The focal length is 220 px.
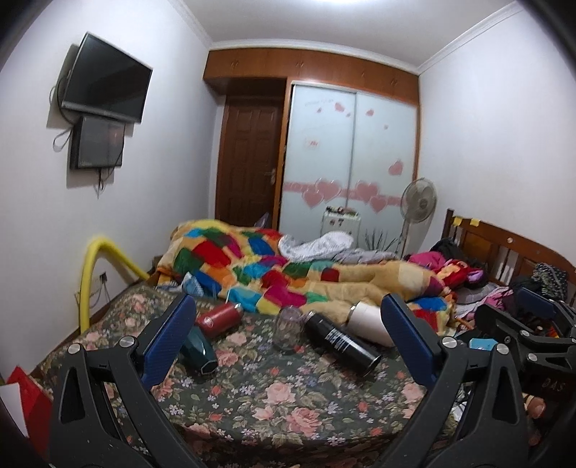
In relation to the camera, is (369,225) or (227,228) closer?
(227,228)

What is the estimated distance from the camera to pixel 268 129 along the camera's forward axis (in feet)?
8.863

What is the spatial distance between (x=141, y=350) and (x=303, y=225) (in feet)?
7.671

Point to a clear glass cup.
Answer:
(287, 328)

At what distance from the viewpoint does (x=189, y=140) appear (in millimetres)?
2082

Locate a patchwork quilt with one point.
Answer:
(288,274)

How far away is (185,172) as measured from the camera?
2.165 meters

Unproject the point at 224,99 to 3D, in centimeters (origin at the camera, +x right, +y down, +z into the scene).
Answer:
(-89.7, -185.3, 261.6)

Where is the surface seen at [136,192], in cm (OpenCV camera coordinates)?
(-114.4, -30.3, 137.0)

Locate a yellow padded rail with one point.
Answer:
(90, 274)

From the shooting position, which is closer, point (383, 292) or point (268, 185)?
point (383, 292)

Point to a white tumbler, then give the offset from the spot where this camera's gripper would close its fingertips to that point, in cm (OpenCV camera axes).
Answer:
[369, 323], offset (18.8, 17.7, 32.8)

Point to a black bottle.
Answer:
[342,342]

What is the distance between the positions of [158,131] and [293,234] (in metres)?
1.717

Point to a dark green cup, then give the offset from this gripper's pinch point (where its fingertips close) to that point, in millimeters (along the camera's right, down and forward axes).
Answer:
[199, 350], offset (-167, 188, 219)

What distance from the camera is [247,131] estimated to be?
8.951ft

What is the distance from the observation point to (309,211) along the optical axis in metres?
2.356

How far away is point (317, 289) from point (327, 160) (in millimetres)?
1694

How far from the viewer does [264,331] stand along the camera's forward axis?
0.501 metres

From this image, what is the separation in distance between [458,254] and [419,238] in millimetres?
949

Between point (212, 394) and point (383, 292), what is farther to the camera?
point (383, 292)

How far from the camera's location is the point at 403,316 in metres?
0.086

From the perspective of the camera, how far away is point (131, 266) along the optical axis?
1.276m
